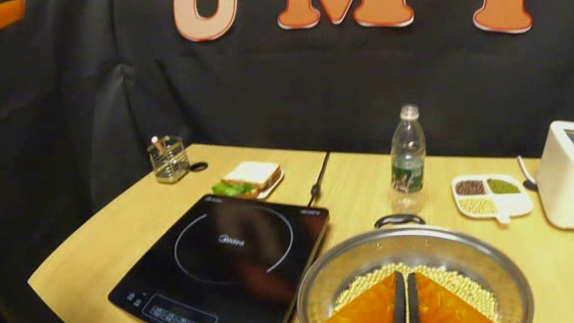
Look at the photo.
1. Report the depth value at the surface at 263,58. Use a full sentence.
The surface at 263,58 is at a depth of 80.3 cm.
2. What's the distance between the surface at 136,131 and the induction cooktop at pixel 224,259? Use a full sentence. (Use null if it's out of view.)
Taking depth into account, the surface at 136,131 and the induction cooktop at pixel 224,259 are 84.8 cm apart.
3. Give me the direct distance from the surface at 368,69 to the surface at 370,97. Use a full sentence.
The vector from the surface at 368,69 to the surface at 370,97 has a length of 8.1 cm.
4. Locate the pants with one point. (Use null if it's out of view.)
null
